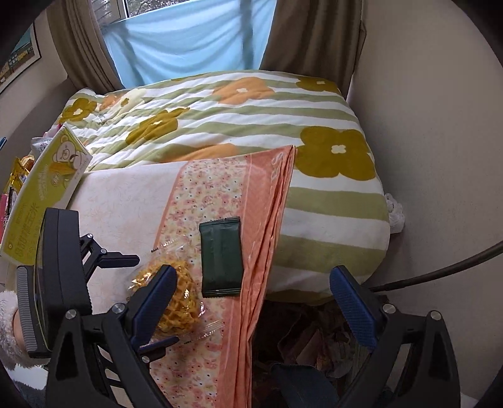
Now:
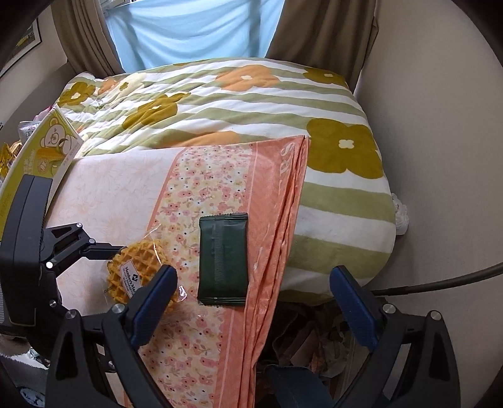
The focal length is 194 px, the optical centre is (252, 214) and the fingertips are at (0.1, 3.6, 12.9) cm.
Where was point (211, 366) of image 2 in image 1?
[215, 350]
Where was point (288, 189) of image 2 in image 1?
[276, 193]
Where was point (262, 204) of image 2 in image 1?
[256, 207]
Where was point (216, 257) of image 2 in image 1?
[215, 255]
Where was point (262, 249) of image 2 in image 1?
[254, 242]
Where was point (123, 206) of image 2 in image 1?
[134, 214]
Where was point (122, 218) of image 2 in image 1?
[134, 225]
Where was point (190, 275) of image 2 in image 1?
[195, 270]
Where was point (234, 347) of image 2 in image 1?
[234, 329]
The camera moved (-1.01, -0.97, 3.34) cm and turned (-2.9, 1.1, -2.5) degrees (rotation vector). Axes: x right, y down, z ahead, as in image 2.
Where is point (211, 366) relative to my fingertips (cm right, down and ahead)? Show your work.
Match in image 1: (215, 350)
Lens distortion: too large to triangulate
Estimated depth ≈ 13.9 cm
Right of the camera ≈ -3.9 cm
Down from the camera ≈ 14.5 cm
From the fingertips = (right, down, depth) - fingertips = (-3.9, 14.5, 13.9) - (0.1, 3.6, 12.9) = (-4.0, 10.9, 1.0) cm
Is that point where the fingertips would close? no
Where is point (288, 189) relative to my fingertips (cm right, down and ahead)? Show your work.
Match in image 1: (276, 193)
Lens distortion: small
Corrected for the turn = (276, 193) rotated by (2.9, -1.1, 2.5) degrees = (273, 184)
Parallax in x = 273 - 288 = -15 px
Pixels from centre = 273 - 252 = 21 px
Depth = (focal length * move right - pixels from centre * move ahead) / parallax = (194 * (-1.01) - 21 * 3.34) / (-15) = (-195.94 - 70.14) / (-15) = -266.08 / (-15) = 17.7 cm
Right of the camera = (x - centre x) * depth / focal length = (288 - 252) * 17.7 / 194 = 3.3 cm
Down from the camera = (y - centre y) * depth / focal length = (189 - 214) * 17.7 / 194 = -2.3 cm
From the fingertips = (right, down, depth) - fingertips = (3.3, -2.3, 17.7) - (0.1, 3.6, 12.9) = (3.2, -5.9, 4.8) cm
Is that point where the fingertips would close? no
